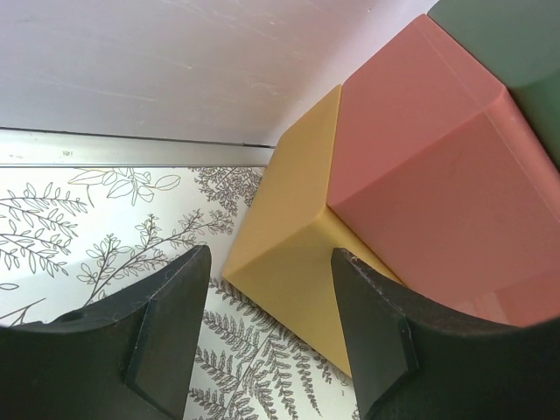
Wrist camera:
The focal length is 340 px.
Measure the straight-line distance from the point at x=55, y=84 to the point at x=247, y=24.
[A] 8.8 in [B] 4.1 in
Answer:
B
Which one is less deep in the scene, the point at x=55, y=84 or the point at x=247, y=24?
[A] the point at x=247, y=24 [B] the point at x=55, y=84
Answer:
B
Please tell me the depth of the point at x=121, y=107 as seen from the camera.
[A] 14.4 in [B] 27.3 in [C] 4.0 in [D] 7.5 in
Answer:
D
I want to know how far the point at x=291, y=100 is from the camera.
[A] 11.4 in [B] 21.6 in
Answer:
A
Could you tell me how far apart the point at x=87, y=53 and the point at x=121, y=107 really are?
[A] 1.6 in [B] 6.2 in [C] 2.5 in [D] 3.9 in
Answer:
A
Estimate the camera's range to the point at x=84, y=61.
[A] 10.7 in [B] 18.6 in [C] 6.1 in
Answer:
C
